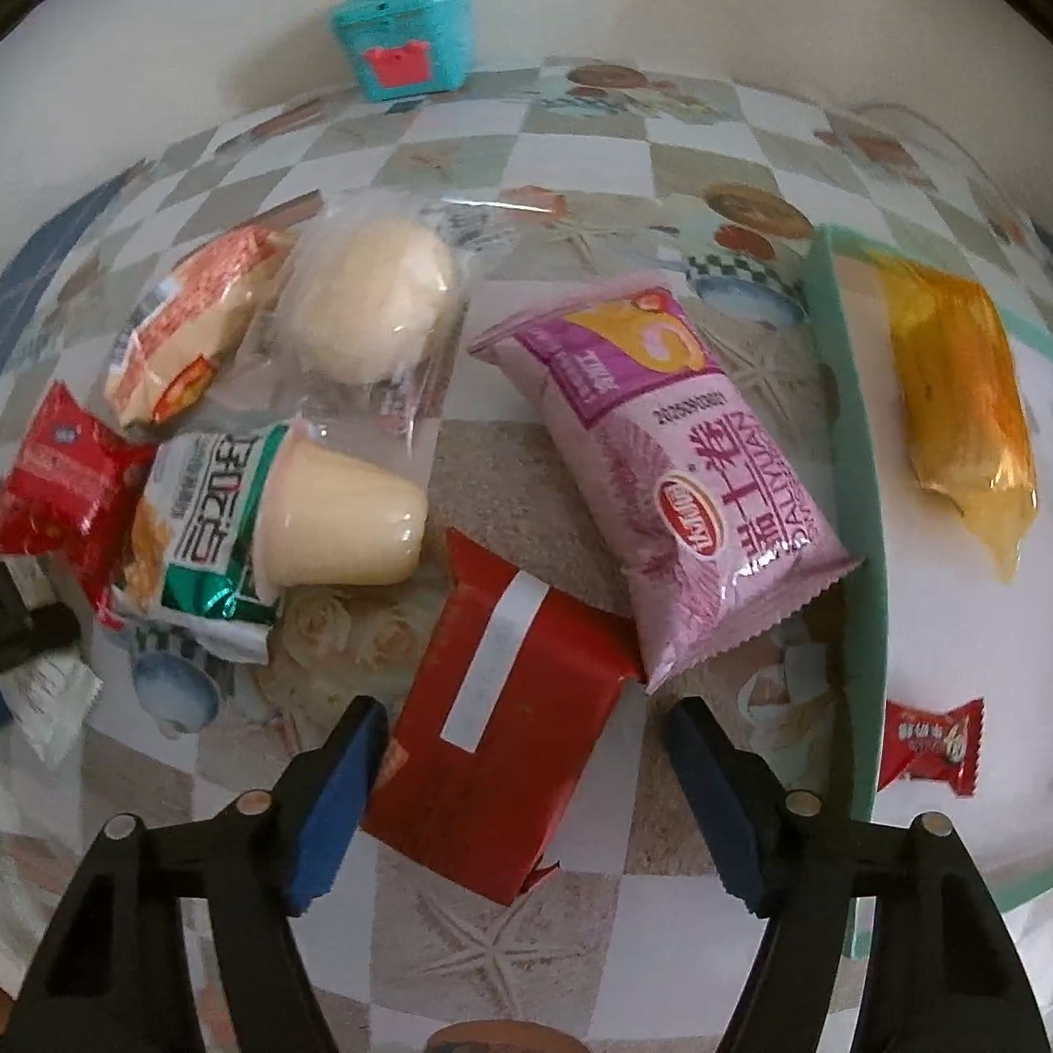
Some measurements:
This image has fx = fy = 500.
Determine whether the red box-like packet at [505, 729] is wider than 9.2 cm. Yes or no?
No
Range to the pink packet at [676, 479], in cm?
Looks like 10 cm.
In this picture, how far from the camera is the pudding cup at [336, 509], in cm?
Close to 11 cm.
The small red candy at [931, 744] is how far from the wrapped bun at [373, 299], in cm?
Straight line: 20 cm.
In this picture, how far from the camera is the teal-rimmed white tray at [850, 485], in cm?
About 12 cm from the camera.
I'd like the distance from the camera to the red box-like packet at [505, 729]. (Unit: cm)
Roughly 10 cm from the viewpoint.
